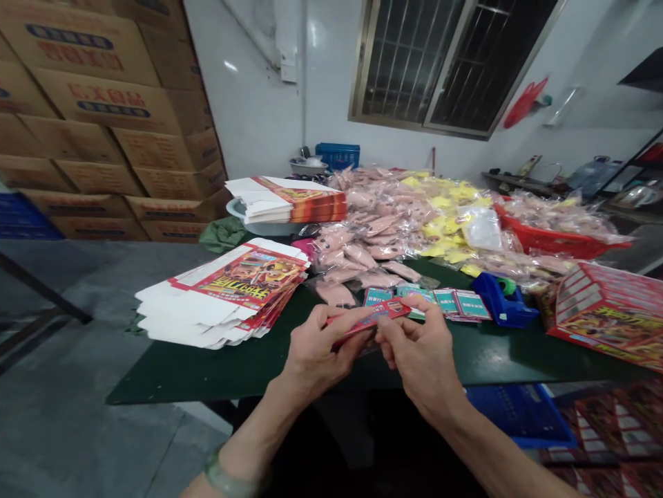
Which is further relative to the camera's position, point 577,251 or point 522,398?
point 522,398

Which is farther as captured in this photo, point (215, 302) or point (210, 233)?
point (210, 233)

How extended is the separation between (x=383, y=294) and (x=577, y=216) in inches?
29.68

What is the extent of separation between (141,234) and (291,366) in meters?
2.43

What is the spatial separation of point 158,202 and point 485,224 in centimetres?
192.3

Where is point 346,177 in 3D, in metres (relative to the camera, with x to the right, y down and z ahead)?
(0.073, -0.431, 0.992)

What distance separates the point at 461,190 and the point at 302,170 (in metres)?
0.88

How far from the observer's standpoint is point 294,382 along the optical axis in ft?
0.68

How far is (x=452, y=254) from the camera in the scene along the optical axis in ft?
2.03

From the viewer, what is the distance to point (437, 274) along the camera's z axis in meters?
0.58

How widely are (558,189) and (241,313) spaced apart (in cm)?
249.2

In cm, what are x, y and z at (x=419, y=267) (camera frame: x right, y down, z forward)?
(25.8, 7.0, 60.6)

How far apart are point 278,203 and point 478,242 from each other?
570mm

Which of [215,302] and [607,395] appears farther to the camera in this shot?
[607,395]

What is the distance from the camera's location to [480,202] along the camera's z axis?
0.76m

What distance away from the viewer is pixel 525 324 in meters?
0.39

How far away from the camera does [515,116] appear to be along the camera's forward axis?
171.2 cm

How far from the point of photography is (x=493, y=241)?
0.58 metres

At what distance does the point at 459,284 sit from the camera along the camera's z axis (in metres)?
0.55

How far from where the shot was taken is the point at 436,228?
0.65 m

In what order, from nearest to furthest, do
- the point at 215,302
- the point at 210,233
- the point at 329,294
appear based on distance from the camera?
1. the point at 215,302
2. the point at 329,294
3. the point at 210,233

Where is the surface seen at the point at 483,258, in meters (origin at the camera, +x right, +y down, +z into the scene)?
(0.445, 0.037, 0.586)

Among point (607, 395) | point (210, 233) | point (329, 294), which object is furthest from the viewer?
point (210, 233)
